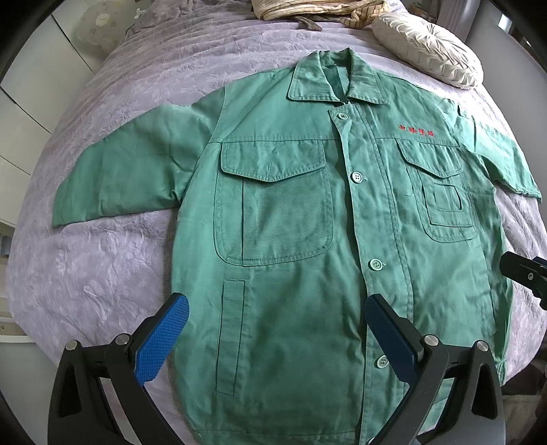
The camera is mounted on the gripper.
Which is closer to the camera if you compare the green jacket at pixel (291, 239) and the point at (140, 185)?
the green jacket at pixel (291, 239)
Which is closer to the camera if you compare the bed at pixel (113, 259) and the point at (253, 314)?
the point at (253, 314)
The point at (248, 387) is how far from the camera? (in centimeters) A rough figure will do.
about 18 cm
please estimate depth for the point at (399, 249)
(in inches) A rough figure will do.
about 8 in
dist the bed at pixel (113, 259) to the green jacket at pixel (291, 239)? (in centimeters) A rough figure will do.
about 27 cm
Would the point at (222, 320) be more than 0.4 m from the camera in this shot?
no
